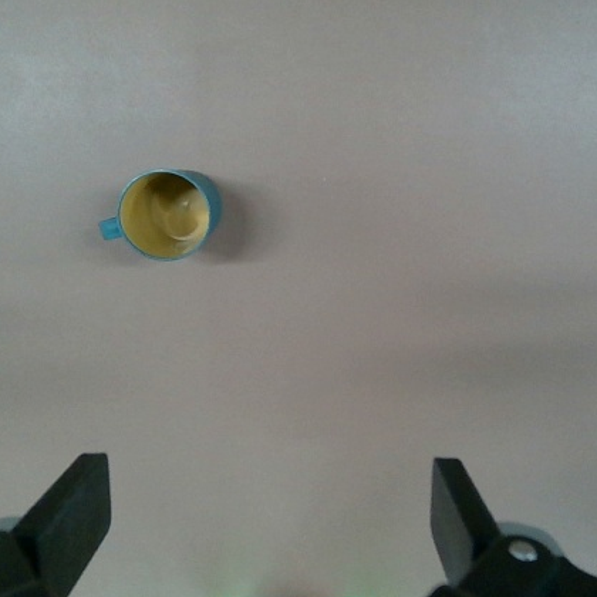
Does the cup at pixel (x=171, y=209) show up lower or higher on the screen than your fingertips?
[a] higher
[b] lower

[a]

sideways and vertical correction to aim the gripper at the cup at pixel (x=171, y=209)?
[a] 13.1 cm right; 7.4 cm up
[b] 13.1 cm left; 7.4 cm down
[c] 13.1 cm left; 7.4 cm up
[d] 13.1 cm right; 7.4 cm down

[c]

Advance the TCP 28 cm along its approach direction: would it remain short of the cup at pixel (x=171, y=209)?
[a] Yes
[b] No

[a]

